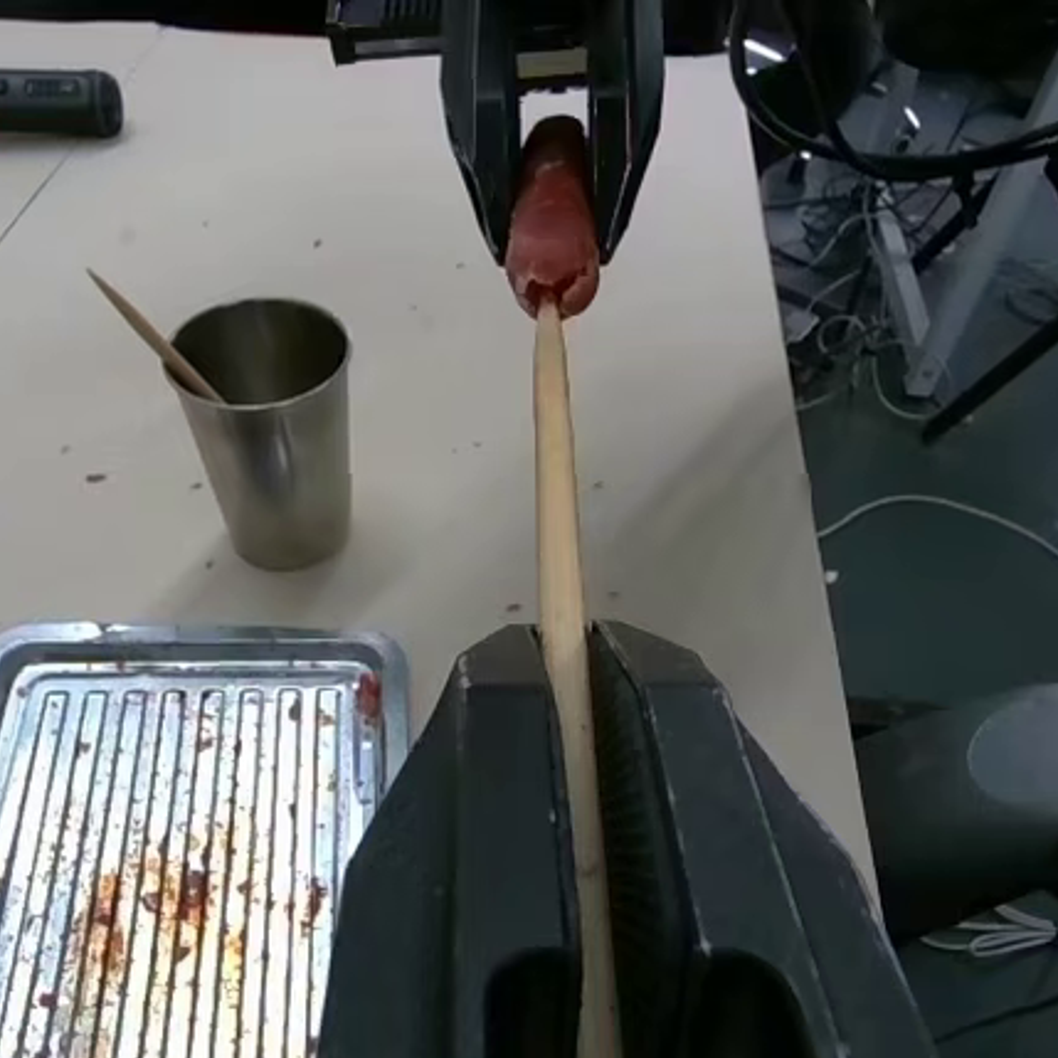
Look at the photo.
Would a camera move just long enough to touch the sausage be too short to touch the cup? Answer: Yes.
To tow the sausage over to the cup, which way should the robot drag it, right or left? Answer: Left.
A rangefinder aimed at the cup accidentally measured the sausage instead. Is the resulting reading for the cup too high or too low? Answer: Too low.
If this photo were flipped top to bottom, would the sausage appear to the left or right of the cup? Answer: Right.
